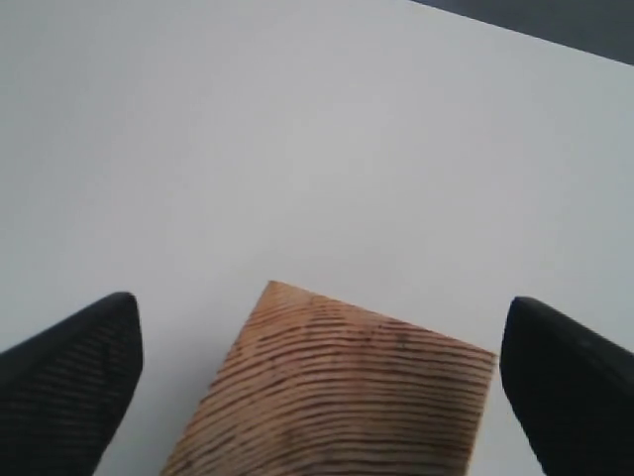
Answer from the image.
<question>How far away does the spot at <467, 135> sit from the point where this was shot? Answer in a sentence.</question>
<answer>Judging by eye, the spot at <467, 135> is 29.8cm from the camera.</answer>
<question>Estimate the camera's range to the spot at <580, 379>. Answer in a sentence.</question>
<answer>The distance between the lens and the spot at <580, 379> is 8.9cm.</answer>
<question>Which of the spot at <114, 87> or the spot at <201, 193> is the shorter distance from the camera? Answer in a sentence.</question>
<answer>The spot at <114, 87> and the spot at <201, 193> differ in depth, and the closer of them is the spot at <201, 193>.</answer>
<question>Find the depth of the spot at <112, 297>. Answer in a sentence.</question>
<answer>In this image, the depth of the spot at <112, 297> is roughly 11.4cm.</answer>
